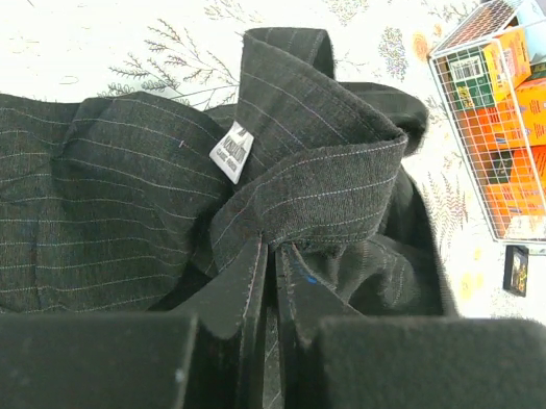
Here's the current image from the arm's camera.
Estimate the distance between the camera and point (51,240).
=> Maybe 21.6 centimetres.
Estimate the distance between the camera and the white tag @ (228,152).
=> Maybe 16.8 centimetres.
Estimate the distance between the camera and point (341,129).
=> Maybe 13.8 centimetres.
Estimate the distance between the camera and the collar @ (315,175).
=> Maybe 13.0 centimetres.
